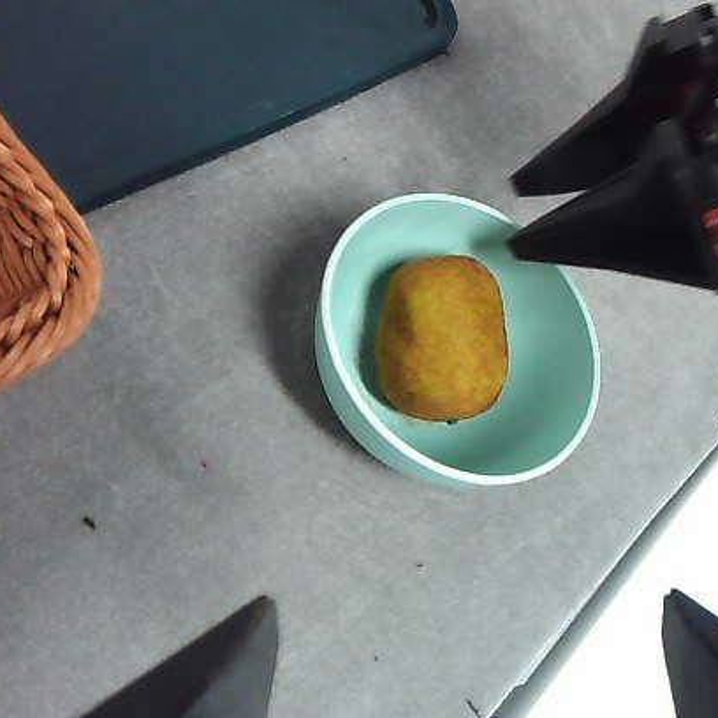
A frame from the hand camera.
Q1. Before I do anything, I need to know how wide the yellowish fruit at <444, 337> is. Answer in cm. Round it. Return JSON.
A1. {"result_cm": 5}

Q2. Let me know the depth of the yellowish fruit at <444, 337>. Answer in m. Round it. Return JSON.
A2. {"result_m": 0.32}

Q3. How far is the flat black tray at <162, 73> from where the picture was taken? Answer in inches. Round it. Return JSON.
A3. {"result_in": 13}

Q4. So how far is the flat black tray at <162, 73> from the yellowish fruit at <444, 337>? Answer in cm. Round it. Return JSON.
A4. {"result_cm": 17}

